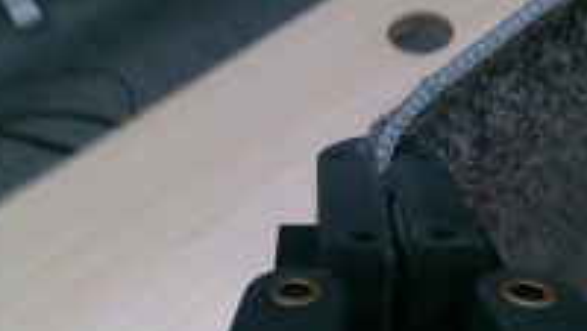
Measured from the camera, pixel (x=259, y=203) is 403 millimetres away.
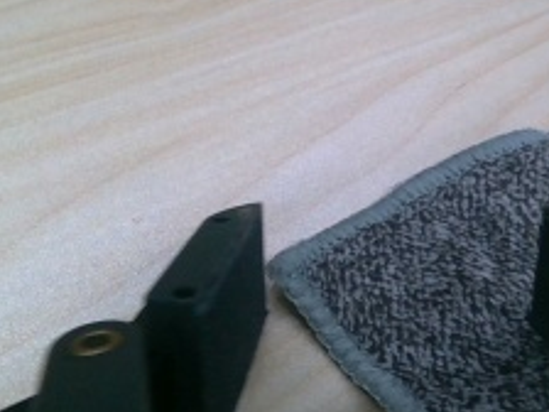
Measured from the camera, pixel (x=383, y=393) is 101 millimetres away.
